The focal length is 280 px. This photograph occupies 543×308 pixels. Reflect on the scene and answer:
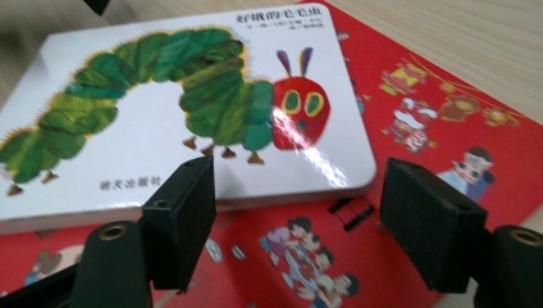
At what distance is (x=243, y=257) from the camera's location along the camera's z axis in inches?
4.11

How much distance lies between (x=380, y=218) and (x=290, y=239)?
36mm

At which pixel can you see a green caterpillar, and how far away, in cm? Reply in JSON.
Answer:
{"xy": [206, 98], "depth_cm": 13.3}

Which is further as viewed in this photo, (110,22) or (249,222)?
(110,22)

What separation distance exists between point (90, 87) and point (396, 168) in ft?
0.504

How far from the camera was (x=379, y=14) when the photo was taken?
0.192 m

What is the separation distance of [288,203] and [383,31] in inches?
5.45

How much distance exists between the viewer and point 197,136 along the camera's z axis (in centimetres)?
12.1

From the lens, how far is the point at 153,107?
134mm

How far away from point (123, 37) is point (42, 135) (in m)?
0.076

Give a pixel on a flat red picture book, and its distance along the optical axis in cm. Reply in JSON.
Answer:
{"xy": [434, 116], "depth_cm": 12.7}

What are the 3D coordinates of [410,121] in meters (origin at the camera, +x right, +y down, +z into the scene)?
(0.065, -0.015, 0.127)

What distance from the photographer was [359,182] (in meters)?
0.102

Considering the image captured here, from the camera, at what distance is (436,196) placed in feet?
0.219

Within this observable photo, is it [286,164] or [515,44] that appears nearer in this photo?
[286,164]

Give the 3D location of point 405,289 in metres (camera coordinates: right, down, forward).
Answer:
(0.045, 0.045, 0.092)

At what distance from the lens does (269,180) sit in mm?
107

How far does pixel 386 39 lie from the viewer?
0.160 m

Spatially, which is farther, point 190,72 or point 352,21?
point 352,21
